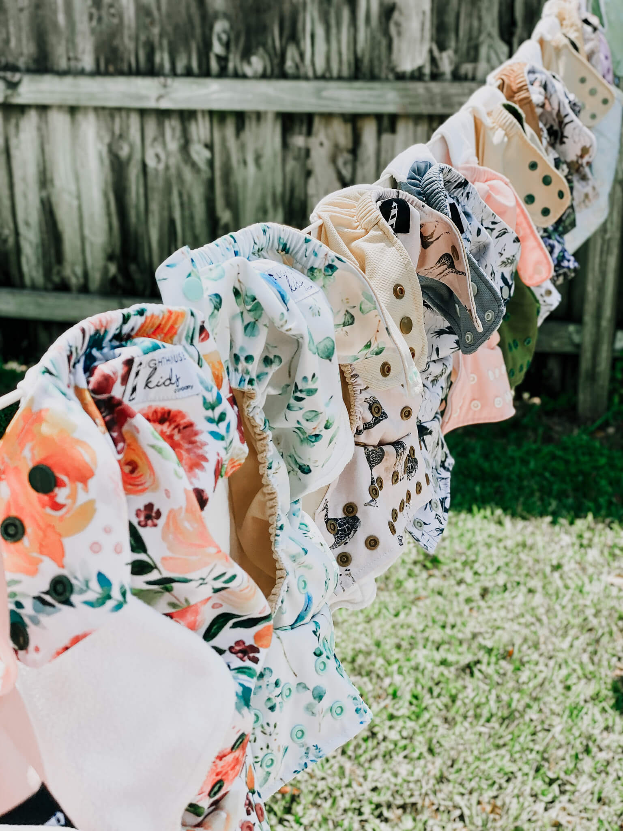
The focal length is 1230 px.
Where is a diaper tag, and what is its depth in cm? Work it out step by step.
Position in the image: (162, 377)
Edge pixels: (125, 386), (197, 368)
Apparent span = sqrt((197 - 125)^2 + (386 - 368)^2) = 74 px
True span ≈ 4.4 cm
Depth = focal length * true span / apparent span = 1230 * 4.4 / 74 = 73.1 cm
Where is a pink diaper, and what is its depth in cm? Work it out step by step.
Position in the image: (515, 219)
Edge pixels: (478, 164), (547, 279)
Apparent span = sqrt((547 - 478)^2 + (279 - 164)^2) = 134 px
True span ≈ 13.7 cm
Depth = focal length * true span / apparent span = 1230 * 13.7 / 134 = 125.8 cm
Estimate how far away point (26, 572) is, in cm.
67.6
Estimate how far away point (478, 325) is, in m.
1.099
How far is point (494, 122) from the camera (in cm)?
132.2
